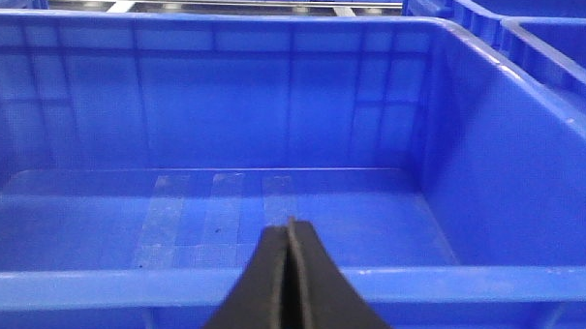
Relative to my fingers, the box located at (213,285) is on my left.
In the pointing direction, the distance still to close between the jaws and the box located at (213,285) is 19 mm.
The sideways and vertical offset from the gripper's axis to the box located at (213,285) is 22 mm left and 23 mm down.
